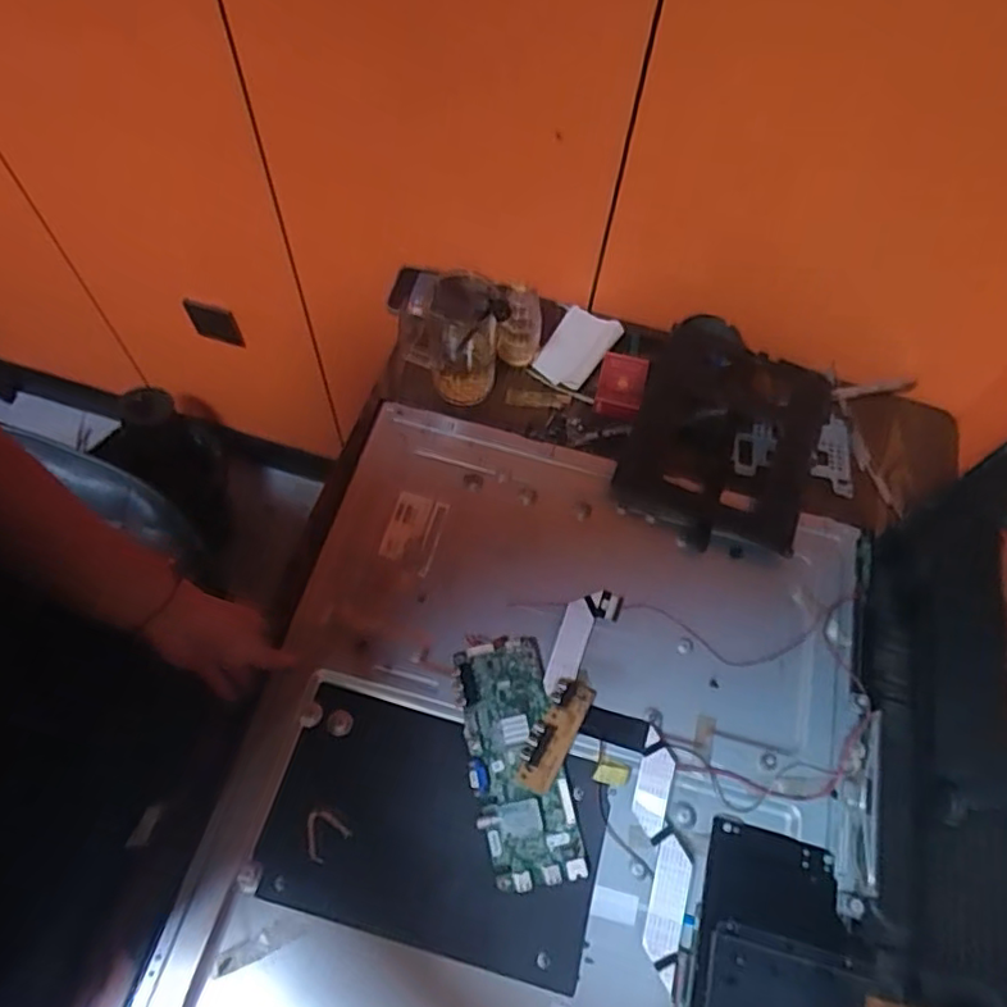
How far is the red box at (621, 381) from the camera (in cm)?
87.3
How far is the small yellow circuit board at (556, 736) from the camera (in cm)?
67.0
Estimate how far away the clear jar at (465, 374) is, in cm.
86.5
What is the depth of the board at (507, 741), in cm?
65.9
